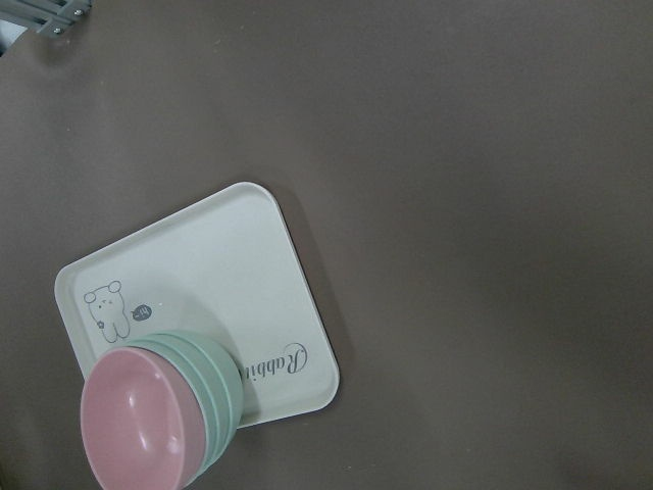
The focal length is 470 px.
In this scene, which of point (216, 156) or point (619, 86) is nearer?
point (619, 86)

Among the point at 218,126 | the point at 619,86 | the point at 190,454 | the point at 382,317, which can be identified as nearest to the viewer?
the point at 619,86

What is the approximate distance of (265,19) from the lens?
1.367ft

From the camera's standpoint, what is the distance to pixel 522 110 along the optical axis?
35.1 cm

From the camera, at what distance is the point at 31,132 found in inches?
21.23

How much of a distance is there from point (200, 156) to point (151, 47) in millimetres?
120

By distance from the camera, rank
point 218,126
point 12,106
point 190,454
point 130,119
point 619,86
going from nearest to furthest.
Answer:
1. point 619,86
2. point 190,454
3. point 218,126
4. point 130,119
5. point 12,106

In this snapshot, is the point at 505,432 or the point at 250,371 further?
the point at 250,371

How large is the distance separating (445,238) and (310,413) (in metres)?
0.210

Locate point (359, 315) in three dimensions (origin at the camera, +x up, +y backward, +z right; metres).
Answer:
(-0.064, -0.418, 0.028)

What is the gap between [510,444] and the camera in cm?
38.3

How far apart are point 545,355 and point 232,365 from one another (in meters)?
0.268

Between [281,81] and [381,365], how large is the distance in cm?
26.7

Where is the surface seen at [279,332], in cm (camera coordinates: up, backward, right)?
(-8.4, -44.8, -4.6)

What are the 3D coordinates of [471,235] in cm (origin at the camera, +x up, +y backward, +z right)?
(0.7, -37.5, 11.5)

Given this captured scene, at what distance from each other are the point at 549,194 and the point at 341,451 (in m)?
0.291

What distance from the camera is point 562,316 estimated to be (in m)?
0.358

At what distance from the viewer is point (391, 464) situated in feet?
1.389

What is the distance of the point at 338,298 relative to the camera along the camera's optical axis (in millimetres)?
424

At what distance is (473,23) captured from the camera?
0.357m

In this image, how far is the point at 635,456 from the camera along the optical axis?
0.351 m

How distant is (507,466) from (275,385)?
215 mm
